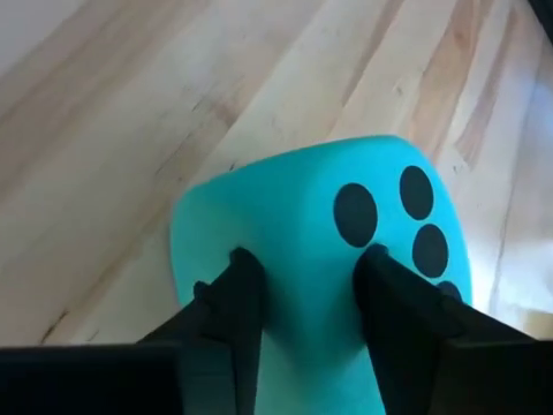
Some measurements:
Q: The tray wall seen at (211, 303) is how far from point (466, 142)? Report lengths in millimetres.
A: Not visible
Q: Locate a soft teal die with one point.
A: (318, 265)
